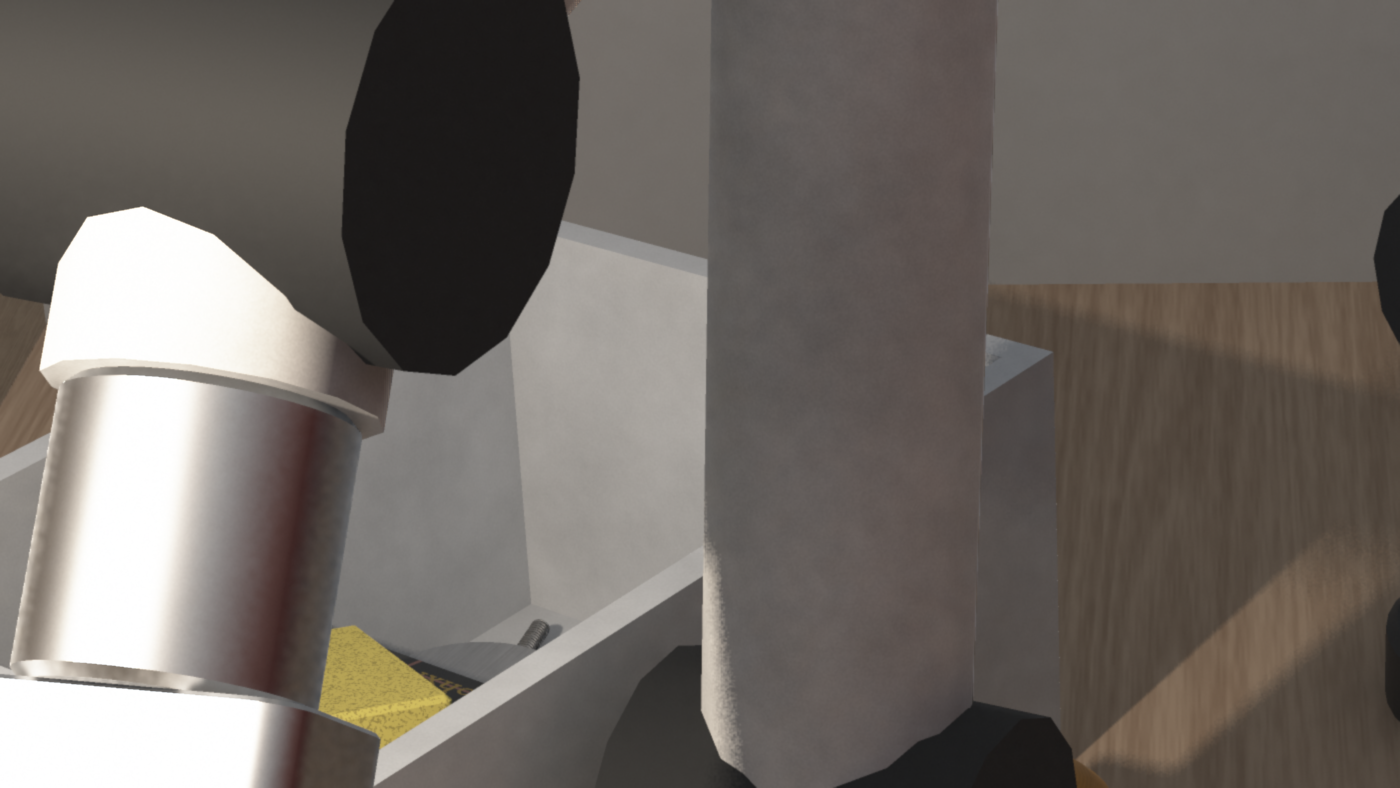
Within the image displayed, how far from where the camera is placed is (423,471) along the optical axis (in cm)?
163.7

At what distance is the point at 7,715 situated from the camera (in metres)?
0.98

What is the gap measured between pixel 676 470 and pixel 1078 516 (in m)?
0.21

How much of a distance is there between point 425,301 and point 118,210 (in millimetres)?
74

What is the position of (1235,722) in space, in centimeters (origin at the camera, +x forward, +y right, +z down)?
(160.6, 20.2, 12.4)

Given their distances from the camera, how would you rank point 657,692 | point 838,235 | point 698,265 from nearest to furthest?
point 838,235 → point 657,692 → point 698,265

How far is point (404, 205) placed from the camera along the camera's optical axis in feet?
3.22

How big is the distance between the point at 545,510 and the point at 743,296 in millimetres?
476

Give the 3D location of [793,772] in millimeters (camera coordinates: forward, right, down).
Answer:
(1254, 28, 111)

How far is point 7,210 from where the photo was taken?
1009 mm

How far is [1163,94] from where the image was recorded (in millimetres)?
1933

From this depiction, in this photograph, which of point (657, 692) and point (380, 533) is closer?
point (657, 692)

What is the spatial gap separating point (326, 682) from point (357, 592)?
26.4 cm

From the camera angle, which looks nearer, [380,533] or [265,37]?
[265,37]

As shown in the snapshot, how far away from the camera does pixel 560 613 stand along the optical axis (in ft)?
5.58

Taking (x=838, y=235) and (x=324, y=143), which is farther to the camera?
(x=838, y=235)

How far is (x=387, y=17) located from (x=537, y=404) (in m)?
0.71

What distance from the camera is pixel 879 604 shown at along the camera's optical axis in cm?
123.6

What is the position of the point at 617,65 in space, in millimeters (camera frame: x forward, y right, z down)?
(1954, -38, -151)

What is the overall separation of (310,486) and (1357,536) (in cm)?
83.1

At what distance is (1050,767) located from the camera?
129.3 cm

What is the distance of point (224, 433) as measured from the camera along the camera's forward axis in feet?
3.20

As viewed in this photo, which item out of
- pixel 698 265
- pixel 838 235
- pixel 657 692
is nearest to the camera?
pixel 838 235
